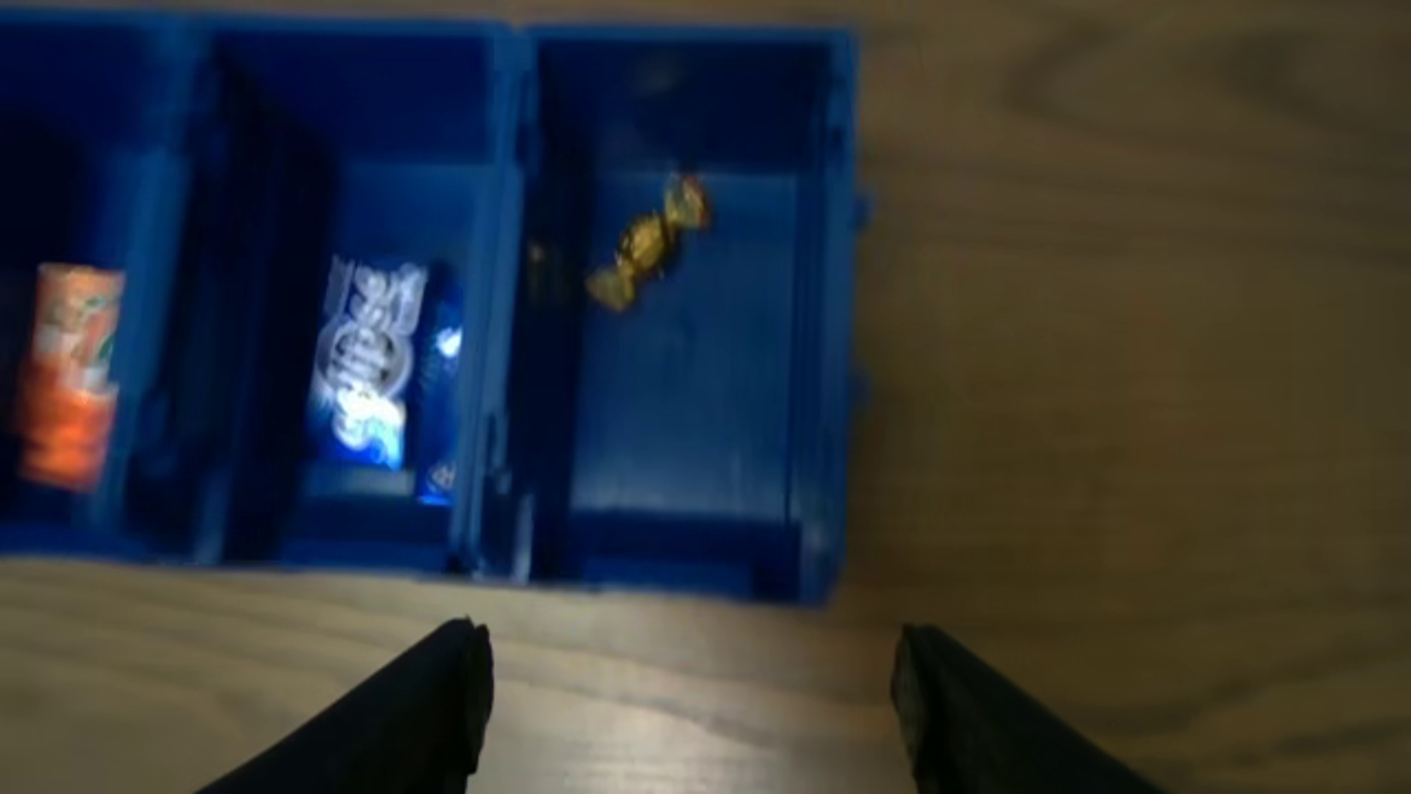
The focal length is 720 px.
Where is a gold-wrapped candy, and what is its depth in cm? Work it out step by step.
Pixel: (649, 243)
Edges: (598, 298), (702, 189)
Apparent size = √((702 − 598)² + (298 − 189)²) = 151 px
Actual size ≈ 5.8 cm
Depth = focal length × actual size ÷ apparent size = 720 × 5.8 ÷ 151 = 27.7 cm
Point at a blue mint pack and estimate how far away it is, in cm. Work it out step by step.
Pixel: (364, 356)
Edges: (353, 461), (378, 260)
Apparent size = √((378 − 353)² + (461 − 260)²) = 203 px
Actual size ≈ 7.3 cm
Depth = focal length × actual size ÷ apparent size = 720 × 7.3 ÷ 203 = 25.9 cm
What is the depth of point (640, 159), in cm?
27.4
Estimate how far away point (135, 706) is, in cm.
26.1
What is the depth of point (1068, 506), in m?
0.267
